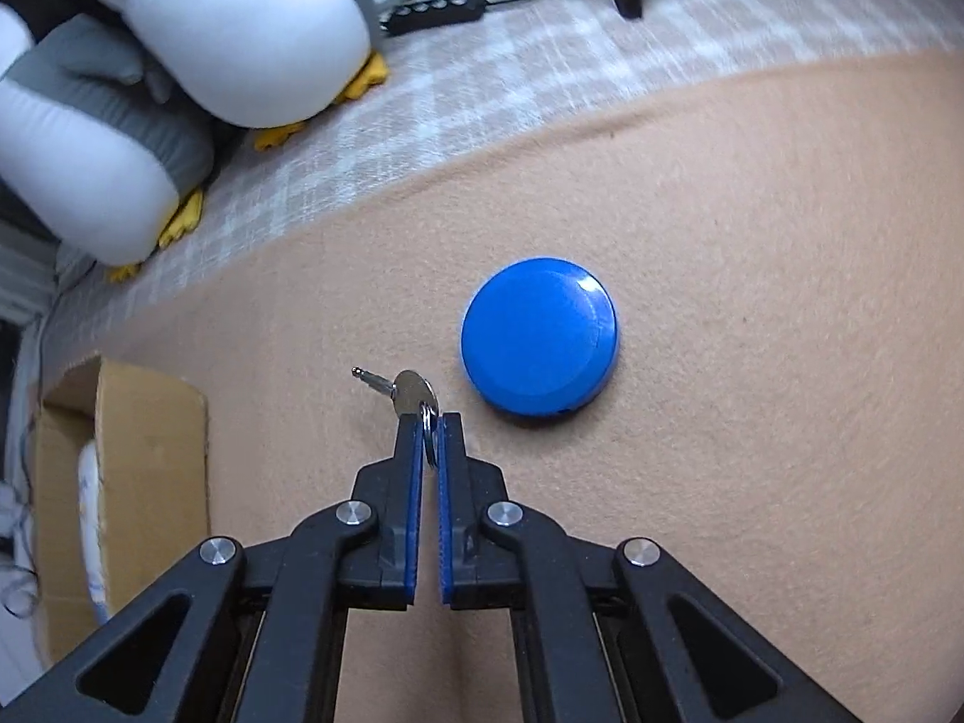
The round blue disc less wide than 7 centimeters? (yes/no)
yes
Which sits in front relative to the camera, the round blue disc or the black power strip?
The nearer one is the round blue disc.
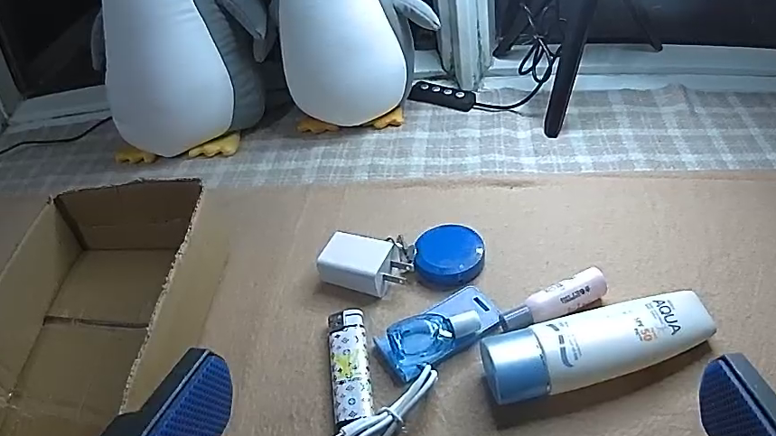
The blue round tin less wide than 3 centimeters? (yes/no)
no
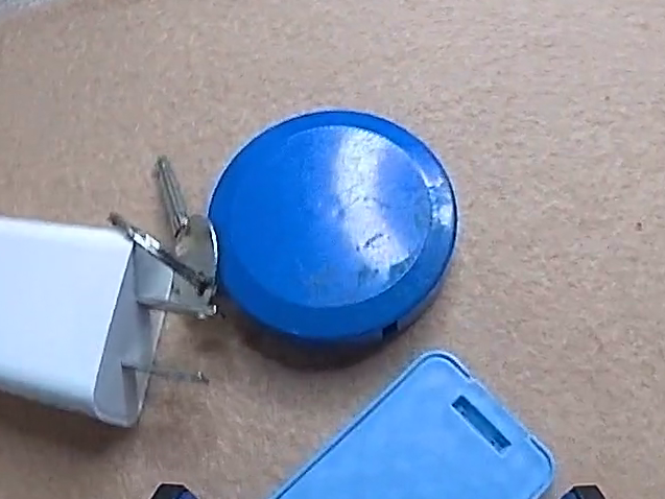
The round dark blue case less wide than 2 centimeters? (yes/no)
no
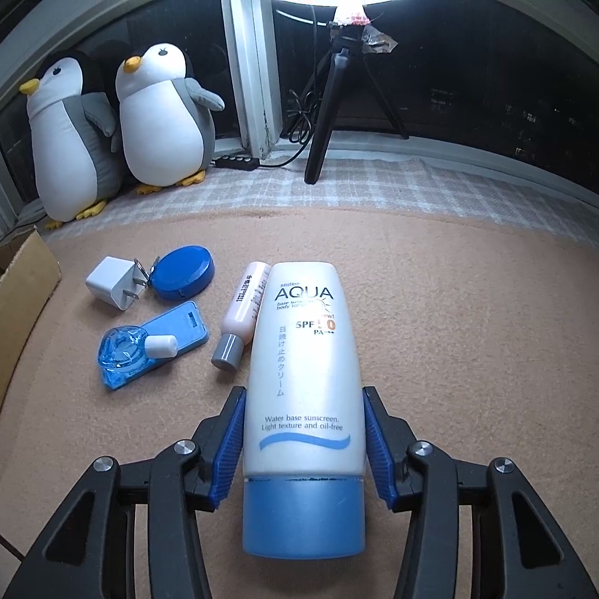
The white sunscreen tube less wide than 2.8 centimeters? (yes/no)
no
